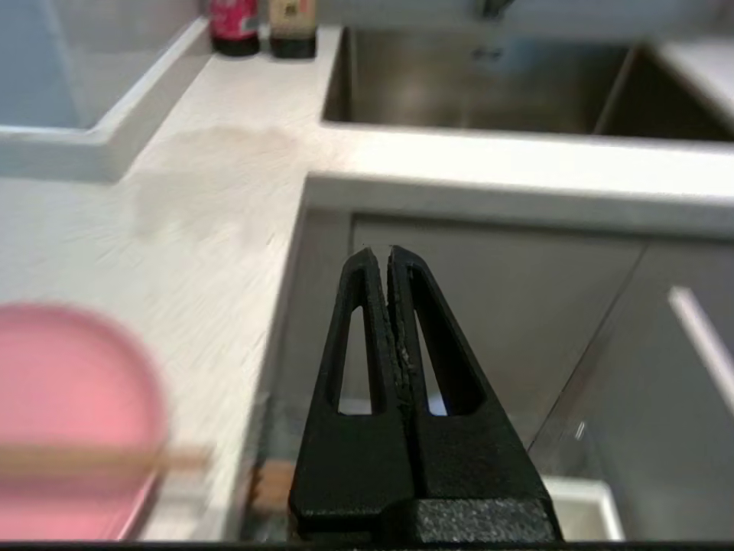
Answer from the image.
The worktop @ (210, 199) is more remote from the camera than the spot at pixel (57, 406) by 17 cm.
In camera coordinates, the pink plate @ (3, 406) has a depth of 27 cm.
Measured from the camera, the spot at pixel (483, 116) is 95 cm away.
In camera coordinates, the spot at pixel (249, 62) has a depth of 71 cm.
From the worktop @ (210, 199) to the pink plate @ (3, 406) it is 24 cm.
